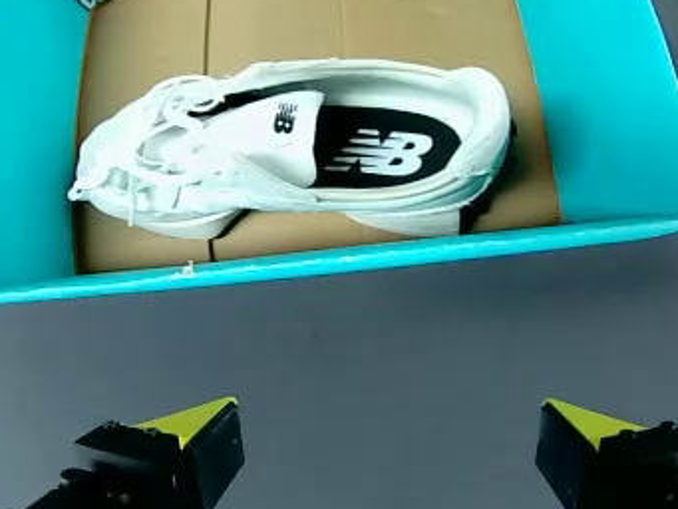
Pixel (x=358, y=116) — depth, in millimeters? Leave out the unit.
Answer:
241
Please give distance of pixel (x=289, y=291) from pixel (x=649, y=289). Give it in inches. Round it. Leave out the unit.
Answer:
11
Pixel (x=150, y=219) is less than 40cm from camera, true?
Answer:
yes
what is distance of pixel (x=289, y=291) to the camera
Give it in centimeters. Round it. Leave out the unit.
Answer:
30
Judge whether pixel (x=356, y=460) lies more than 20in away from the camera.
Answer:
no
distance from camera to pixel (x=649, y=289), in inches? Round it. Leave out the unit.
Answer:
10
